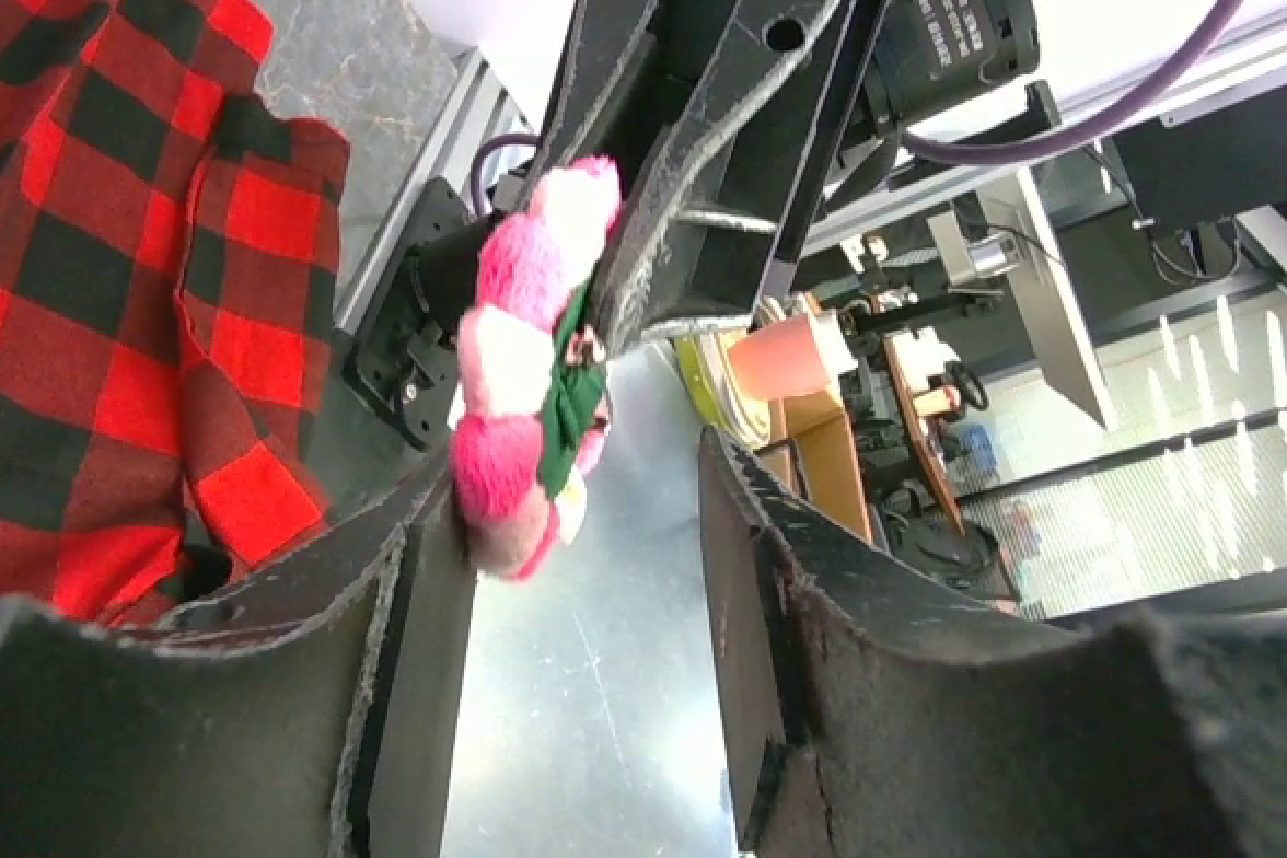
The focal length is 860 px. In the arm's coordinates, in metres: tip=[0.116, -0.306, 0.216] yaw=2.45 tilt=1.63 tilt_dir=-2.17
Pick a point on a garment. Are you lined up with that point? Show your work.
Garment: pixel (112, 235)
Going straight down, the gripper lands at: (589, 443)
Gap right in the image ≈ -0.027 m
Gap up in the image ≈ 0.171 m
Image right, in the arm's axes = (cos(yaw), sin(yaw)) = (cos(2.45), sin(2.45)) = (-0.770, 0.638)
Image up, in the arm's axes = (-sin(yaw), cos(yaw)) = (-0.638, -0.770)
Move = gap right × image right + gap up × image up = -0.027 × (-0.770, 0.638) + 0.171 × (-0.638, -0.770) = (-0.088, -0.149) m
Goal = tip + move = (0.116, -0.306) + (-0.088, -0.149) = (0.028, -0.455) m
Distance to move = √((-0.088)² + (-0.149)²) = 0.173 m
Lined up (within 0.02 m)? 0.173 ≥ 0.02, so no
